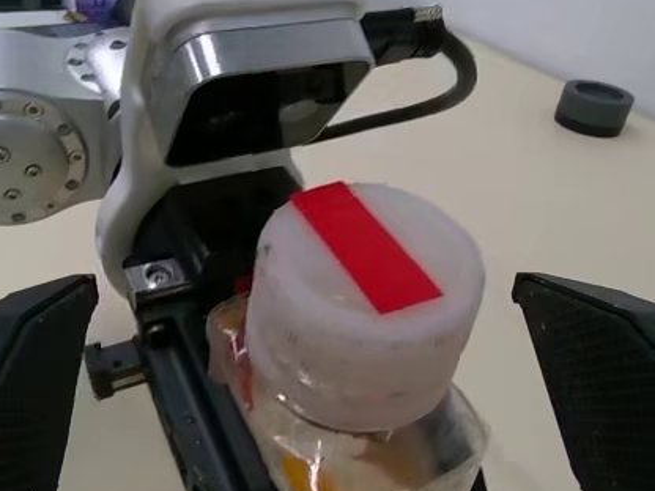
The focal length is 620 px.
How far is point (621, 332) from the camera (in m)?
0.077
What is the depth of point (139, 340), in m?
0.160
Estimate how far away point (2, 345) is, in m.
0.073
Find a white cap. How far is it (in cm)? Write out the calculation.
Location: (355, 367)
Endpoints: (255, 272), (466, 342)
Size in the image = sqrt((466 - 255)^2 + (342 - 272)^2) = 222 px
True size: about 3.9 cm
Distance from the camera = focal length * true size / size in the image = 620 * 3.9 / 222 = 10.9 cm
